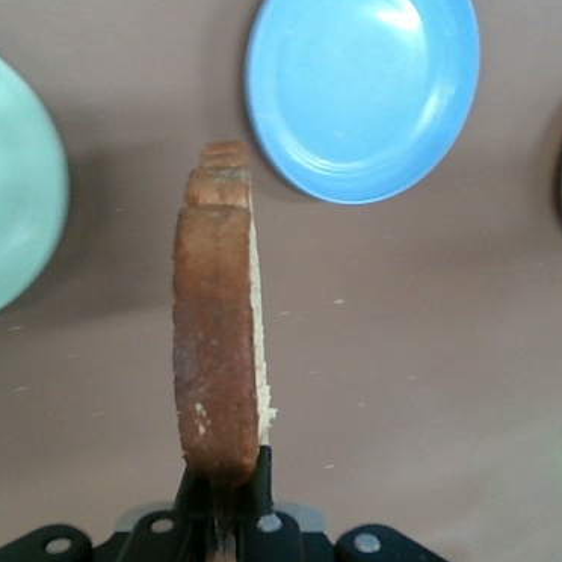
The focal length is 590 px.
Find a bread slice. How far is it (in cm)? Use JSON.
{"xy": [222, 395], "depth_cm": 12.8}
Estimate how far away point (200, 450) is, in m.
0.13
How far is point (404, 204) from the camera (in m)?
0.53
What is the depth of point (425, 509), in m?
0.71
